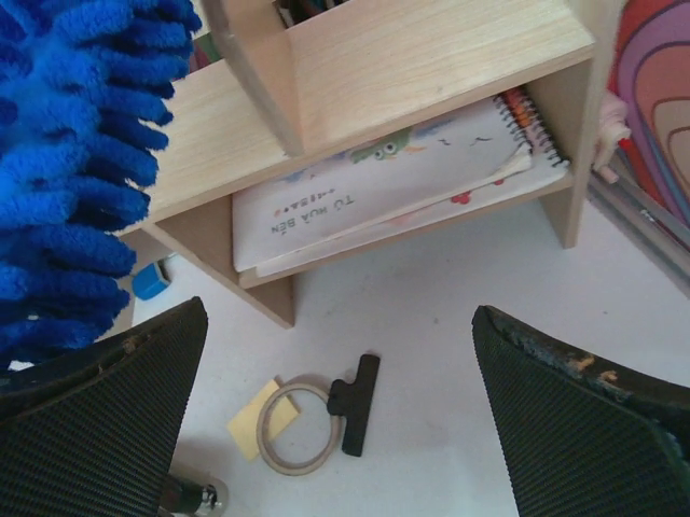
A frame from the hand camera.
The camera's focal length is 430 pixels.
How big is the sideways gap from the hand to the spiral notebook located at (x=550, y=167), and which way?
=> right: 0.166m
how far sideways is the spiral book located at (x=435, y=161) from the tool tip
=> right: 0.079m
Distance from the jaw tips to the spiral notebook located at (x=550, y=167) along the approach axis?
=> 0.197m
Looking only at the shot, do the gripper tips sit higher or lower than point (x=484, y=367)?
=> higher
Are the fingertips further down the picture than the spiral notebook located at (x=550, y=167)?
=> yes
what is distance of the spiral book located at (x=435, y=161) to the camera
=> 0.375m
